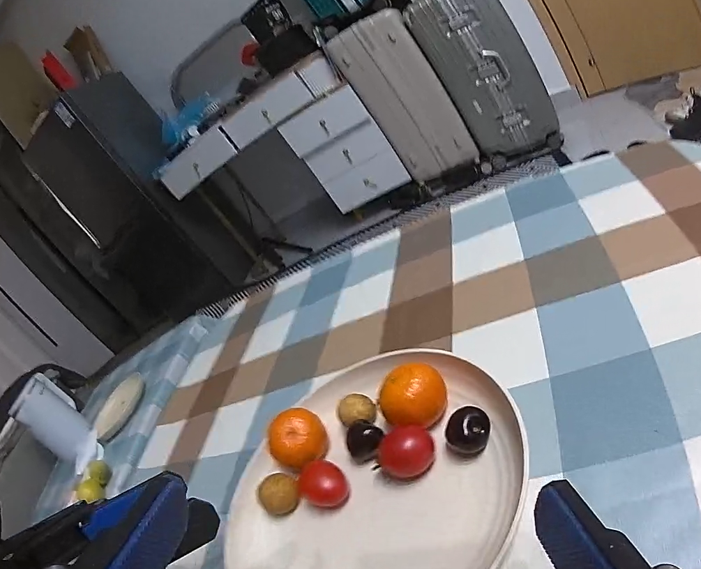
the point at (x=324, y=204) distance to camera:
2415 mm.
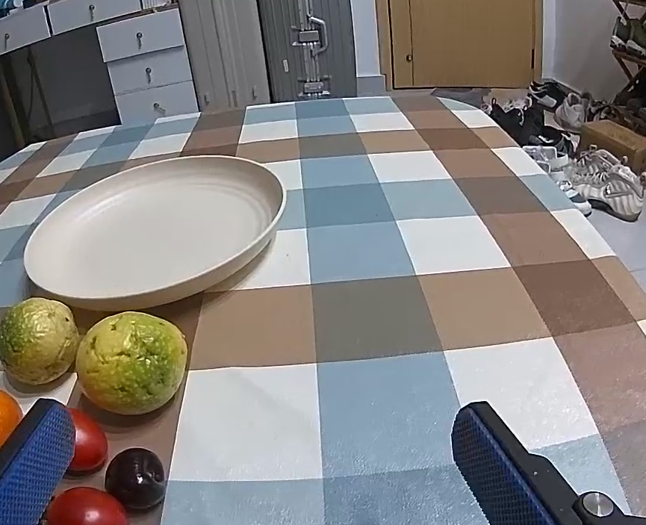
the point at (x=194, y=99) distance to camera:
1823 mm.
